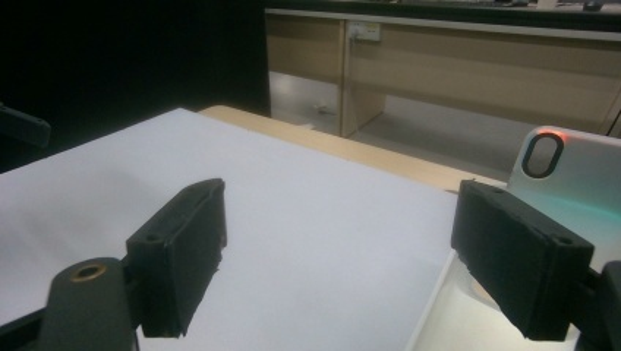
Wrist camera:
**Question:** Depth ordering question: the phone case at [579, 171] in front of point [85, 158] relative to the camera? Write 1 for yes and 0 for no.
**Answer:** 1

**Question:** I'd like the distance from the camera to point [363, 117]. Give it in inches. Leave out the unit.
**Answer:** 82.5

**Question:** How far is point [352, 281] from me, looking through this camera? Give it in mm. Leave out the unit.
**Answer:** 289

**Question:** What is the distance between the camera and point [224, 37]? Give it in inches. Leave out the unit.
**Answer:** 57.4

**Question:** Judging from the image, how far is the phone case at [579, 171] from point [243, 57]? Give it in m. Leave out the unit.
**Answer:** 1.465

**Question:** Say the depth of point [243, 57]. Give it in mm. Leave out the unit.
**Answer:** 1477

